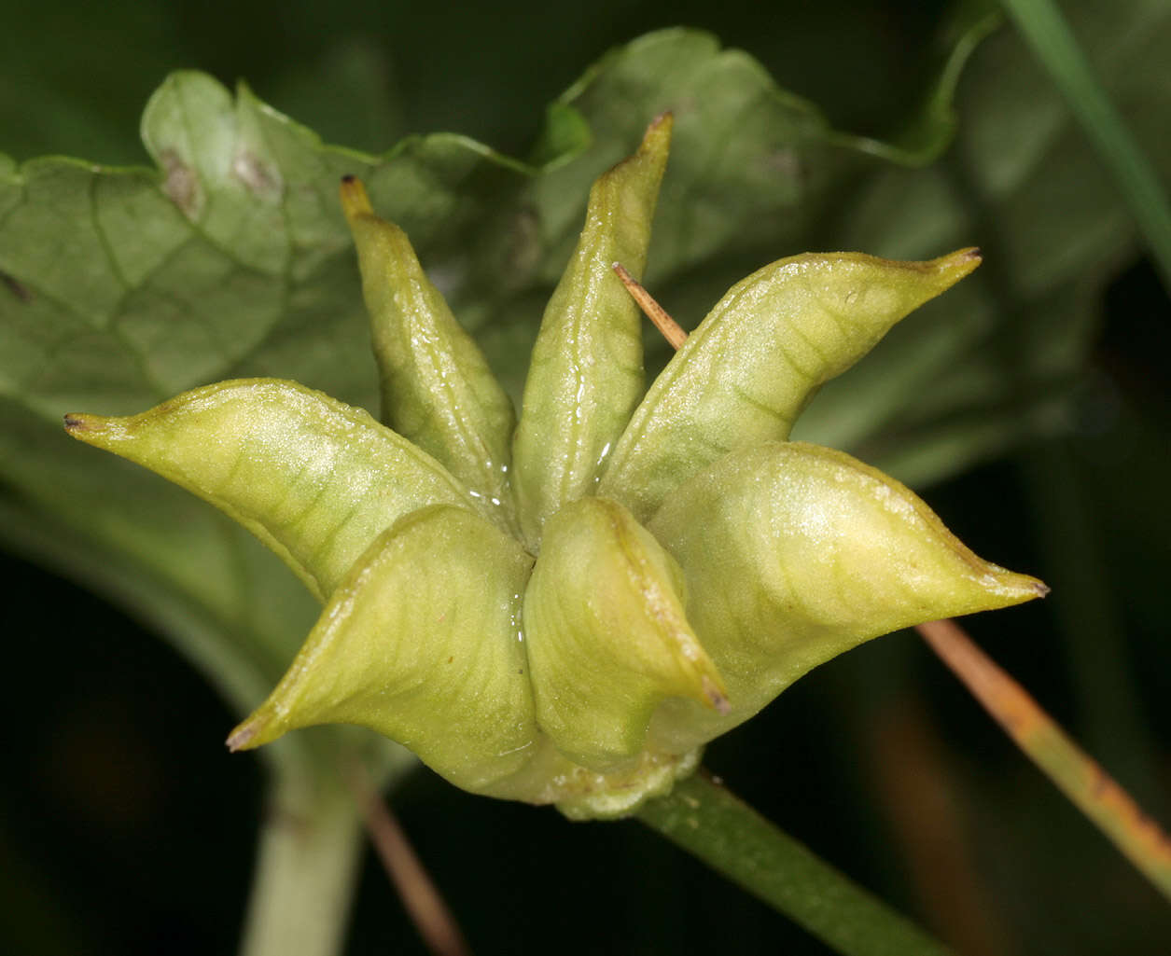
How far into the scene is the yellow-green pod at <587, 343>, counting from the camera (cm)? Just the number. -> 5.3
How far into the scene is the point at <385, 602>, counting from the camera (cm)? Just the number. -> 4.8
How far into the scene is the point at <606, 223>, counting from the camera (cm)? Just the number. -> 5.3
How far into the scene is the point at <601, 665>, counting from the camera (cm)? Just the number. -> 4.8
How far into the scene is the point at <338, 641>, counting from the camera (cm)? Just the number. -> 4.6
